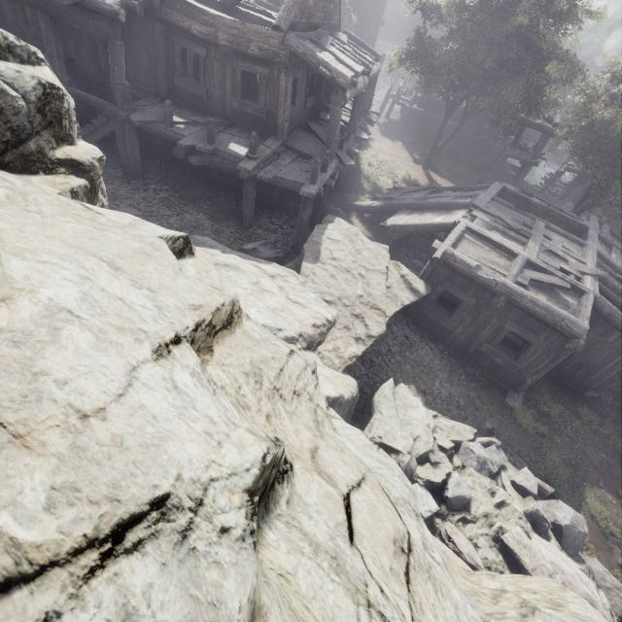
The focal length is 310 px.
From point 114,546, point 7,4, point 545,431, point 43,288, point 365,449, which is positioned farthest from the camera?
point 7,4

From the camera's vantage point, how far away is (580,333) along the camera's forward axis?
8.65 m

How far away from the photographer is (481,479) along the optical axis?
7305 millimetres

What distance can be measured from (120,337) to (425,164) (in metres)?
27.3

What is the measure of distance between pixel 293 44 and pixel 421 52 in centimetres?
1258

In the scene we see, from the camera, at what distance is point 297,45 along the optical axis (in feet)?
32.9

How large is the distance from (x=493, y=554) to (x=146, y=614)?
24.5 ft

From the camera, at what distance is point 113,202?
10781mm

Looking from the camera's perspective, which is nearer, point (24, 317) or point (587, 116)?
point (24, 317)

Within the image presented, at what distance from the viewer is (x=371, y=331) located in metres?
8.05

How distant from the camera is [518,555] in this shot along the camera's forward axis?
5.86m

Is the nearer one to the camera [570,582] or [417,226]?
[570,582]

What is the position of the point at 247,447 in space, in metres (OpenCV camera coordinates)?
(-0.29, 0.61, 1.40)

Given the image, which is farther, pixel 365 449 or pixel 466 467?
pixel 466 467

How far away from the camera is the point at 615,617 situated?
6.42m

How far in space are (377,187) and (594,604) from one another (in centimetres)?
1801

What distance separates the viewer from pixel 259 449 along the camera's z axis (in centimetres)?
142

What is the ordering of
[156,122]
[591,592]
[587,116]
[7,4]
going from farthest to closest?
[587,116] → [7,4] → [156,122] → [591,592]

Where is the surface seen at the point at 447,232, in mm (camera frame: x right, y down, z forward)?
(5077, -2909, 11562)

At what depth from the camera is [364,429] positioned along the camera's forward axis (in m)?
7.73

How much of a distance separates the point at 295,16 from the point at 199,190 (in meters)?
6.87

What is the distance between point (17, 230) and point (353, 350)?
6485 millimetres

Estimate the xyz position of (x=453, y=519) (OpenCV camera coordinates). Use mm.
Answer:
(2935, 4297, 6410)
